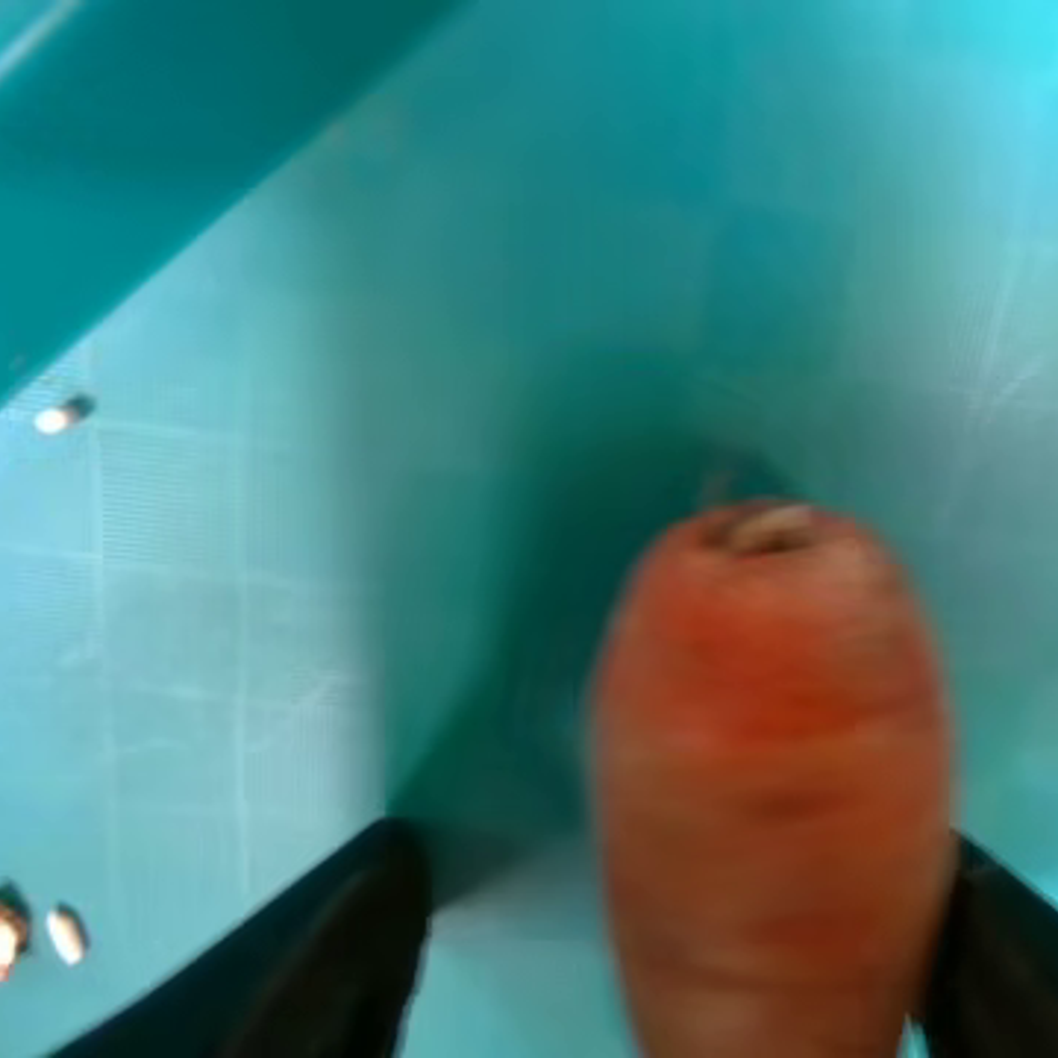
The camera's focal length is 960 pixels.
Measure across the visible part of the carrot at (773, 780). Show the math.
Actual size ~ 2.9 cm
Edges: (595, 780), (947, 780)
Size in the image = 947 - 595 = 352 px
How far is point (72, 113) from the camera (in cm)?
6.5
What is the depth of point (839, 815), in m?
0.071
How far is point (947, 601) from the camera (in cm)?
8.9
